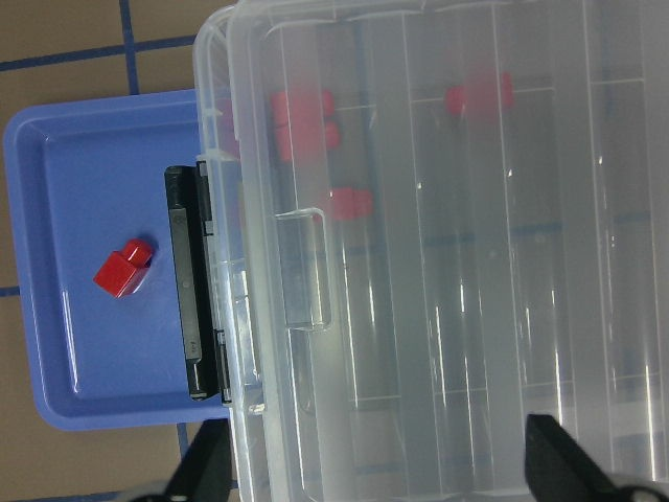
Of the surface at (112, 332) and the surface at (190, 228), which lies nearer to the camera? Use a full sentence.
Checking the surface at (112, 332) against the surface at (190, 228), the one with less depth is the surface at (190, 228).
Less than 80 cm between the lens and the surface at (202, 202)?
Yes
What is the distance between the camera and the surface at (123, 368)? Report lengths in cm. Use a full sentence.
Relative to the camera, the surface at (123, 368) sits at a depth of 51.8 cm.
I want to know how far the surface at (53, 113) is from the camera. Report lengths in cm. Use a full sentence.
Along the camera's viewing axis, the surface at (53, 113) is 48.2 cm out.
Where along the depth axis is the surface at (41, 119), counting from the camera? Report lengths in cm. Use a full sentence.
Measured from the camera, the surface at (41, 119) is 48.2 cm away.
Range to the surface at (10, 172)? Report lengths in cm. Use a full sentence.
The surface at (10, 172) appears at a camera distance of 48.2 cm.
